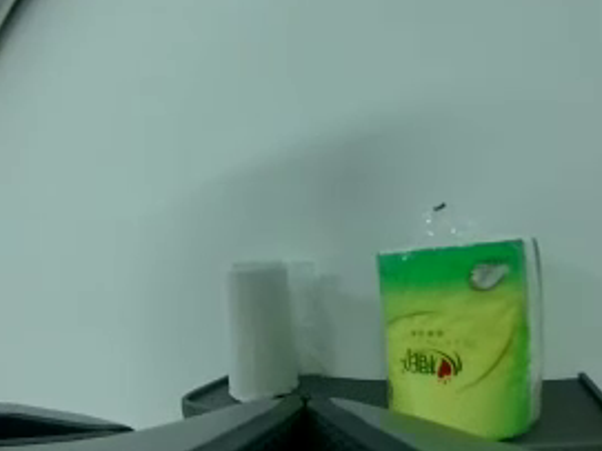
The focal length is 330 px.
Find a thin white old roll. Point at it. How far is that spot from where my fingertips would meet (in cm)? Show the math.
Where the fingertips would meet: at (288, 379), depth ≈ 10.7 cm
Thin white old roll: at (261, 316), depth ≈ 23.5 cm
Ahead = object depth - fingertip depth = 23.5 - 10.7 = 12.8 cm
Right of the fingertips ≈ -2.8 cm
Down from the fingertips ≈ 1.5 cm
Straight-line distance = √(ahead² + right² + down²) = √(12.8² + (-2.8)² + 1.5²) = 13.2 cm
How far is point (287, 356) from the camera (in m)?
0.246
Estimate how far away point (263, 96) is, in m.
0.323
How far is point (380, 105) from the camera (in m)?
0.263
